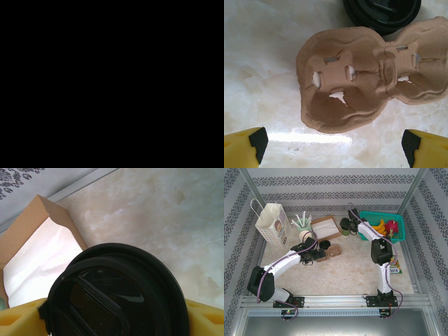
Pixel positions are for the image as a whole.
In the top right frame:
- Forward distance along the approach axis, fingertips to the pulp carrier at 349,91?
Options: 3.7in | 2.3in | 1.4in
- 3.7in
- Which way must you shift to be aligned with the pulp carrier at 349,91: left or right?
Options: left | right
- right
